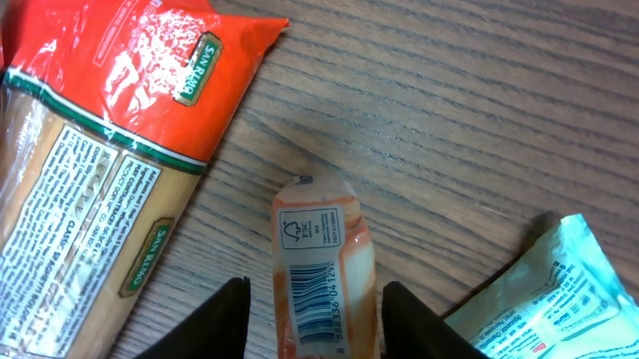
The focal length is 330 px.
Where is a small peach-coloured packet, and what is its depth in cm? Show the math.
Location: (324, 229)
Edges: (272, 267), (374, 264)
Size in pixels = sqrt((374 - 272)^2 + (267 - 264)^2) = 102 px
Actual size: about 2.9 cm
Distance from the camera = focal length * actual size / size in pixels = 330 * 2.9 / 102 = 9.4 cm
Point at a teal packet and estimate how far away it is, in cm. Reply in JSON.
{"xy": [559, 289], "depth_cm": 11.5}
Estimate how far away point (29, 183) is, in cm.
10.2
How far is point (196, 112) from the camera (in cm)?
11.0
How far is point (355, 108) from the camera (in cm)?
13.9
